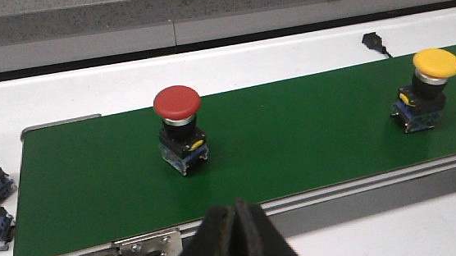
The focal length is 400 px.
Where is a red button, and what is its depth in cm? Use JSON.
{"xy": [177, 102], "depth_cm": 31.8}
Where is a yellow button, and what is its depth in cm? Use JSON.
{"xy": [434, 62], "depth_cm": 35.8}
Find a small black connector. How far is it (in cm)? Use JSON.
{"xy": [372, 40], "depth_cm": 61.9}
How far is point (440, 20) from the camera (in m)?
0.664
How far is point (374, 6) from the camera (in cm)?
64.8
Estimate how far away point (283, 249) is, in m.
0.086
